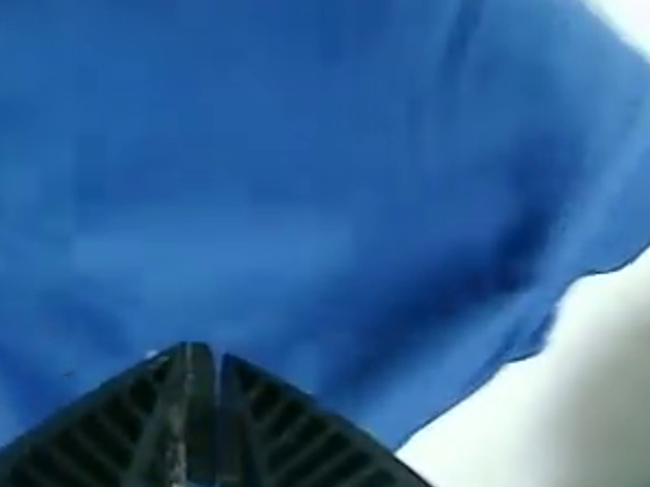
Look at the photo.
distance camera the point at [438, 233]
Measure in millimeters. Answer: about 211 mm
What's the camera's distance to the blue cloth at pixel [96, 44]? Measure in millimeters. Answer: about 196 mm
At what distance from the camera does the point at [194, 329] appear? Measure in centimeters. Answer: about 20.9 cm
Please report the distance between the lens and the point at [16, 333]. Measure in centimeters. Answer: about 20.6 cm
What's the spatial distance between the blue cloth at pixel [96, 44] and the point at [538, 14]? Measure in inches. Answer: about 3.5 in
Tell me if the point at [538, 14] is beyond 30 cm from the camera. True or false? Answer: false
